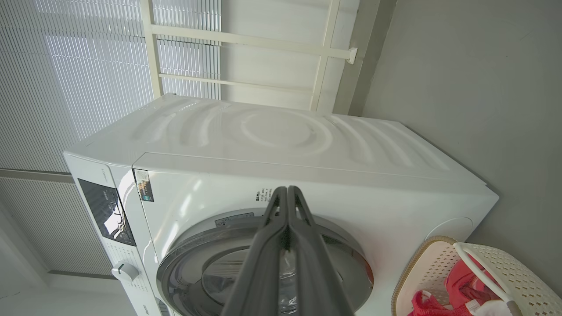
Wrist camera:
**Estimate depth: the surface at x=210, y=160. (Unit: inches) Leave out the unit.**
15.7

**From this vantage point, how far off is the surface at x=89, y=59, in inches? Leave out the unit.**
44.0

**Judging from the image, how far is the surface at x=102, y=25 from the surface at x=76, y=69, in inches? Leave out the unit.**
12.0

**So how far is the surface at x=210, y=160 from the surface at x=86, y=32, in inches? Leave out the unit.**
50.3

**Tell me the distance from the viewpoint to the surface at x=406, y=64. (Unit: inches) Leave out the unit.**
31.0

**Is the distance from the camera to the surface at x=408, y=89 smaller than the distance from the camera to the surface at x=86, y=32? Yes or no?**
yes

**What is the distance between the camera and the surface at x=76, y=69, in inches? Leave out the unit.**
44.8

